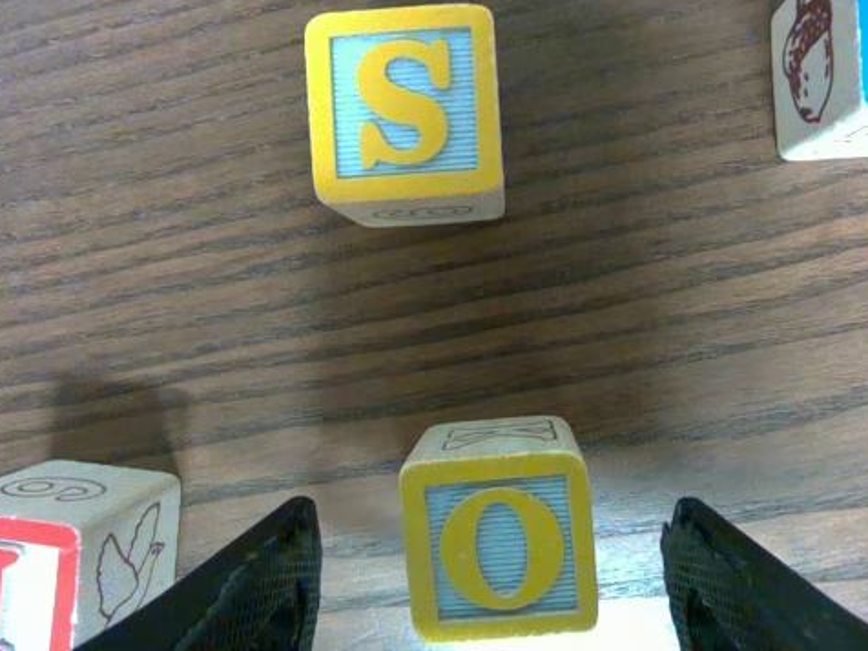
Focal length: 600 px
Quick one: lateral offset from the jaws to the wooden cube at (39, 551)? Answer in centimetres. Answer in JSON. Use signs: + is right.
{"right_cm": -7.2}

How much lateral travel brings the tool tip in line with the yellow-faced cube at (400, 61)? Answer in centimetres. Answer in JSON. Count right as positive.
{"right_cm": -1.3}

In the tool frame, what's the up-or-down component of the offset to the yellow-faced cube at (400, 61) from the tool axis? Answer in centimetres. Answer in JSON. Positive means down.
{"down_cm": -6.8}

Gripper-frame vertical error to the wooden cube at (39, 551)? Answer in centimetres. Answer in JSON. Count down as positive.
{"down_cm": 0.4}

